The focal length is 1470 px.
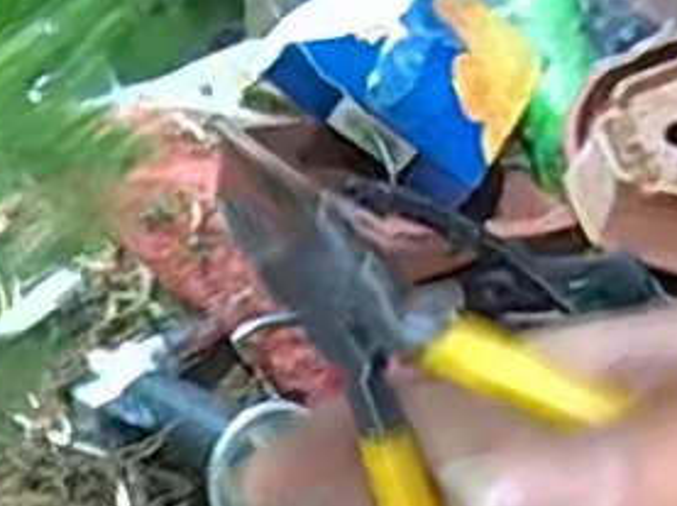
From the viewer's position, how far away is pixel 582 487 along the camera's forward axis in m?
0.207

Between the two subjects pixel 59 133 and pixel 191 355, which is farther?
pixel 59 133

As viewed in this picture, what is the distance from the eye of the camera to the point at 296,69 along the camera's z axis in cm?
65.9

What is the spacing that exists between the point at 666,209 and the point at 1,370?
28.8cm

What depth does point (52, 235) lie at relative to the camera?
2.271 ft

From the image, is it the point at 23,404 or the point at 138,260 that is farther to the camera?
the point at 138,260

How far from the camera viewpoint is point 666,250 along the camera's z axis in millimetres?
636

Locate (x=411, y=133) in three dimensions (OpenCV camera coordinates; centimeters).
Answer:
(3.3, -5.4, 67.3)

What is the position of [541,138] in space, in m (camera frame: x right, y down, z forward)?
(0.101, -0.057, 0.749)

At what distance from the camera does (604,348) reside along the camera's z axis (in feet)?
0.834

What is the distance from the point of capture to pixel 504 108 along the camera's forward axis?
71.0cm

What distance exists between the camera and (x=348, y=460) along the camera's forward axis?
0.827ft

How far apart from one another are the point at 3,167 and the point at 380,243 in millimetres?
252

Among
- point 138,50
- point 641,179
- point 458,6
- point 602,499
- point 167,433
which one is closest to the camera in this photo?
point 602,499

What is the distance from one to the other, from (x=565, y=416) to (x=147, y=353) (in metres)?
0.391

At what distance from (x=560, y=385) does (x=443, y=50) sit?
0.452 m

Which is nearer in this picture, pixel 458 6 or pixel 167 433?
pixel 167 433

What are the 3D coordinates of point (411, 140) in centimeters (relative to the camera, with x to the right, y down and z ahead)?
(3.3, -5.1, 67.6)

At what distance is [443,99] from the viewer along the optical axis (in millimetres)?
678

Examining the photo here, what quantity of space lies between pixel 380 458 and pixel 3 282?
1.443 feet

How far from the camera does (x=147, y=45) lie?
1751 mm

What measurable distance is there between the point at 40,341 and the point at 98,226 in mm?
88

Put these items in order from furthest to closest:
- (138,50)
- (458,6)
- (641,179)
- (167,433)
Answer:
(138,50), (458,6), (641,179), (167,433)
